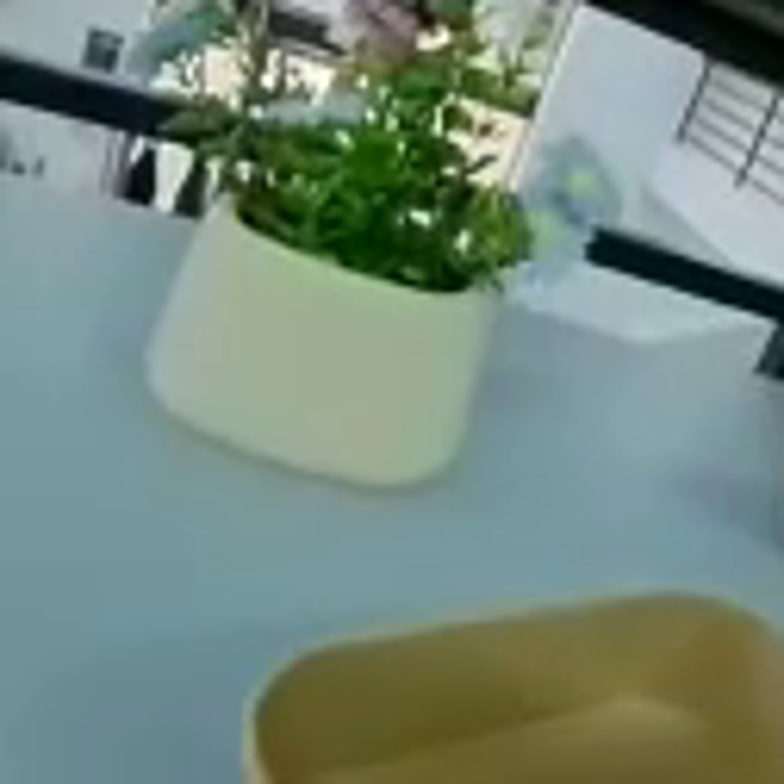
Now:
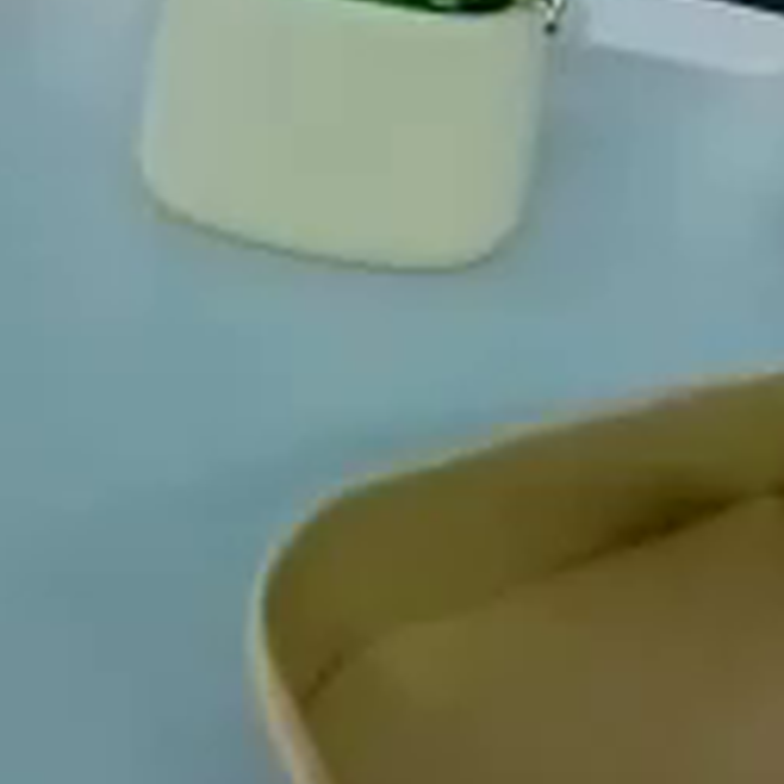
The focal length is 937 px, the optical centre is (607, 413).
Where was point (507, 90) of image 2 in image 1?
[459, 349]
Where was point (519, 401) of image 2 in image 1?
[443, 602]
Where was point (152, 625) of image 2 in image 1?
[143, 739]
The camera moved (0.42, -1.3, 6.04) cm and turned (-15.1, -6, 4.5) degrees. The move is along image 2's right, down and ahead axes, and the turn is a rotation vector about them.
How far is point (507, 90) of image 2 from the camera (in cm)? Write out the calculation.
In image 1: (459, 349)
Lens distortion: too large to triangulate
Estimated depth ≈ 26.6 cm
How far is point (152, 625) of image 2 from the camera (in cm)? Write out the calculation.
In image 1: (143, 739)
Lens distortion: too large to triangulate
Estimated depth ≈ 17.0 cm
